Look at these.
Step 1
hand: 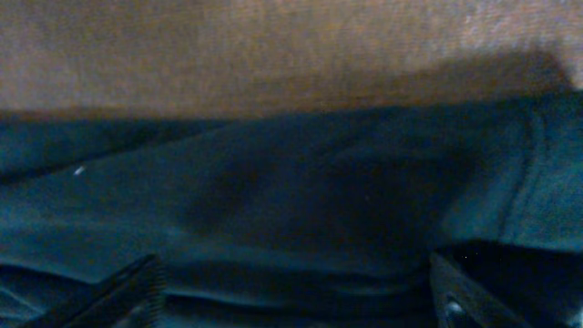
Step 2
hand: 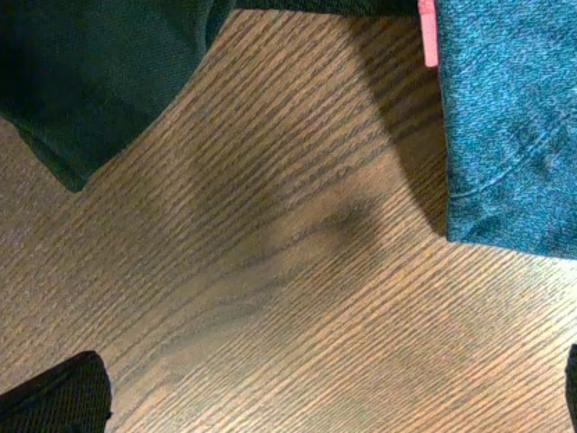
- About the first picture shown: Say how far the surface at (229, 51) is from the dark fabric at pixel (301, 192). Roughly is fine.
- roughly 0.05 metres
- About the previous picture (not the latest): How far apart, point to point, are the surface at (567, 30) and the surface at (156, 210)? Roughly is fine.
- About 0.14 metres apart.
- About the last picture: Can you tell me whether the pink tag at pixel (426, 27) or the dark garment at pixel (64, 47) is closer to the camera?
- Going with the pink tag.
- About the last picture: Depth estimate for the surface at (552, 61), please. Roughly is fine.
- Estimated at 0.11 metres.
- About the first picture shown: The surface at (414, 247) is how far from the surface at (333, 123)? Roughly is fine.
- Just about 0.05 metres.
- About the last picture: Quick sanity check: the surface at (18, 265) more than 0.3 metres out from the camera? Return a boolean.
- false
